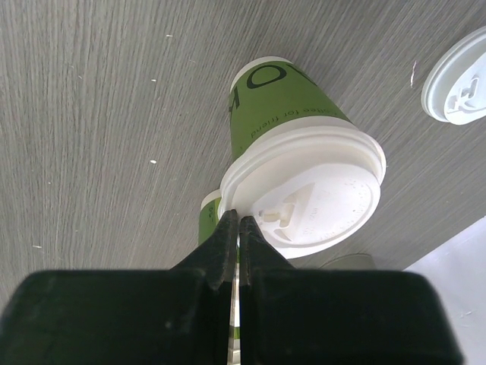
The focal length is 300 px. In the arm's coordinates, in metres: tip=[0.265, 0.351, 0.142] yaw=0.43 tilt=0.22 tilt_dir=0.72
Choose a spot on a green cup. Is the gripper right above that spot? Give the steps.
Green cup: pixel (272, 94)
Spot straight below the gripper: (208, 93)
Offset right in the picture ≈ 0.031 m
Offset up in the picture ≈ 0.032 m
Picture right, in the arm's axes = (cos(yaw), sin(yaw)) = (cos(0.43), sin(0.43)) = (0.909, 0.417)
Picture up, in the arm's axes = (-sin(yaw), cos(yaw)) = (-0.417, 0.909)
Move = offset right * picture right + offset up * picture up = 0.031 * (0.909, 0.417) + 0.032 * (-0.417, 0.909) = (0.015, 0.042) m
New position = tip + move = (0.265, 0.351) + (0.015, 0.042) = (0.280, 0.393) m
Length of the move = sqrt(0.015^2 + 0.042^2) = 0.045 m
Lined up (within 0.02 m)? 0.045 >= 0.02, so no
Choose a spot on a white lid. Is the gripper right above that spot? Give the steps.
White lid: pixel (454, 87)
Spot straight below the gripper: (208, 93)
Offset right in the picture ≈ 0.200 m
Offset up in the picture ≈ -0.001 m
Picture right, in the arm's axes = (cos(yaw), sin(yaw)) = (cos(0.43), sin(0.43)) = (0.909, 0.417)
Picture up, in the arm's axes = (-sin(yaw), cos(yaw)) = (-0.417, 0.909)
Move = offset right * picture right + offset up * picture up = 0.200 * (0.909, 0.417) + (-0.001) * (-0.417, 0.909) = (0.182, 0.082) m
New position = tip + move = (0.265, 0.351) + (0.182, 0.082) = (0.447, 0.433) m
Length of the move = sqrt(0.182^2 + 0.082^2) = 0.200 m
Lined up (within 0.02 m)? 0.200 >= 0.02, so no
